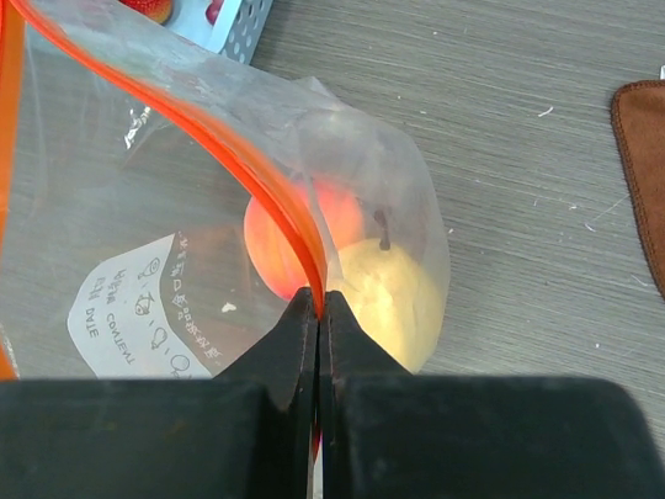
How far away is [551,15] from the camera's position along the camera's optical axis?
36.1 cm

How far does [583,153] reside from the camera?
0.35m

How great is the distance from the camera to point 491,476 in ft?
0.10

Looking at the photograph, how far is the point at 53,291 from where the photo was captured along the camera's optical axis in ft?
1.23

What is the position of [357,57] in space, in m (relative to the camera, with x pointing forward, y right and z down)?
(0.371, 0.020, -0.148)

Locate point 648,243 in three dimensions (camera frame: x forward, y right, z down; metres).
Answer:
(0.334, 0.219, -0.004)

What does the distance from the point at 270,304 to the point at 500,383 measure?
0.32 meters

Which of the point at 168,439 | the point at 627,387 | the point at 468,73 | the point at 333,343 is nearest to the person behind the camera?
the point at 168,439

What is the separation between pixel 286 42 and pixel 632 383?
0.35 m

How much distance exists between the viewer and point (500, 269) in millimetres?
343

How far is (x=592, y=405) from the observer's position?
3.4 centimetres

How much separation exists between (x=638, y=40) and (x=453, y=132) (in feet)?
0.50

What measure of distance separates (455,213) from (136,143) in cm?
25.1

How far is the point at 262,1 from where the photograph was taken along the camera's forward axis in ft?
1.17

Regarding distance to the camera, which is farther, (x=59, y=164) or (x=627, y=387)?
(x=59, y=164)

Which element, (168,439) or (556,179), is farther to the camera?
(556,179)

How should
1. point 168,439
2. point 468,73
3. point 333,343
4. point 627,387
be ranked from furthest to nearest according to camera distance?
point 468,73
point 627,387
point 333,343
point 168,439

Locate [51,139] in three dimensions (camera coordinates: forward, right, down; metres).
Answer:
(0.382, -0.227, -0.088)

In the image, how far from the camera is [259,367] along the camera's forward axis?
0.09m

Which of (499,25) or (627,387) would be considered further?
(499,25)

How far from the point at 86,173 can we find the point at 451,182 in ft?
0.93

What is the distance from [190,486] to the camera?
3.1cm

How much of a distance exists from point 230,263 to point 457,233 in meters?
0.17
